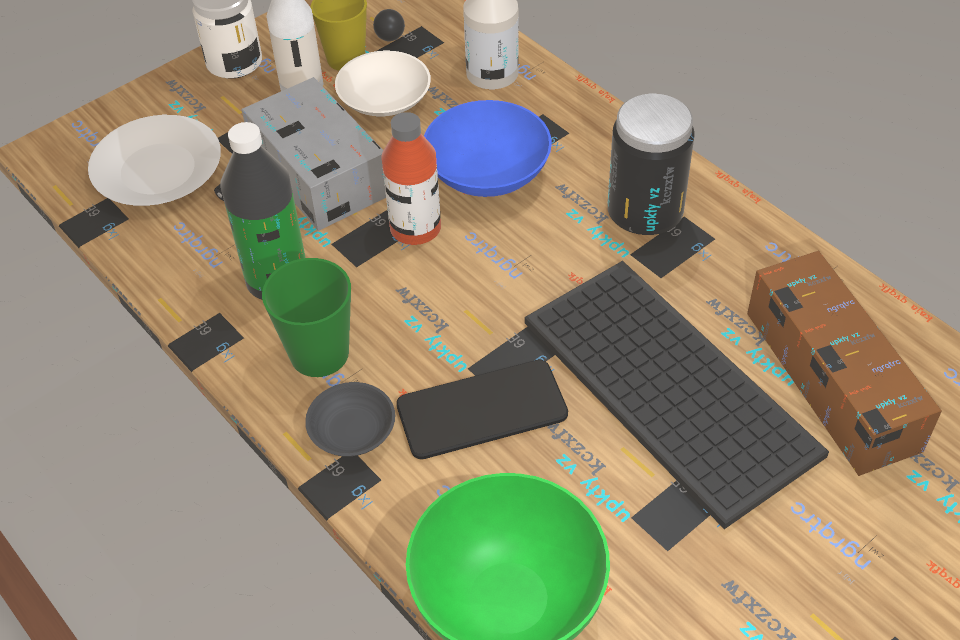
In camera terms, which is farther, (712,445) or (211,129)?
(211,129)

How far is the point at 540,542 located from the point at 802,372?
31.3 centimetres

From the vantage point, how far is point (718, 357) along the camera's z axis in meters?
1.242

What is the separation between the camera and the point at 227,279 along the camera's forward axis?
1.345 metres

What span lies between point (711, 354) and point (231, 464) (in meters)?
0.962

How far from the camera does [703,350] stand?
124.5 centimetres

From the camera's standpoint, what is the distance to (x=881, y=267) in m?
2.177

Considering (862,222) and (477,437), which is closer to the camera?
(477,437)

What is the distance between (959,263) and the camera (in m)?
2.177

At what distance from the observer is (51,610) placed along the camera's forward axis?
725 millimetres

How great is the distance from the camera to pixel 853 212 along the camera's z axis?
226.2cm

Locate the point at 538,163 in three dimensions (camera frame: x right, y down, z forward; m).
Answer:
(0.066, -0.176, 1.413)

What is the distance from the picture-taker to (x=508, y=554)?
1119mm

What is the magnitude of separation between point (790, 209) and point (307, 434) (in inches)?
52.01

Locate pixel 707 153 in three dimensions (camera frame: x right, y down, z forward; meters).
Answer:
(0.430, -0.315, 2.370)

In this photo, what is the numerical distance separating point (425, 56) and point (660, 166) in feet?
1.390

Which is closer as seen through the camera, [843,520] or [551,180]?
[843,520]

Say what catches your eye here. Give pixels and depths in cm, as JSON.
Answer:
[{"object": "box", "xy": [842, 363], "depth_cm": 116.5}, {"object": "bowl", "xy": [507, 561], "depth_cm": 111.6}]
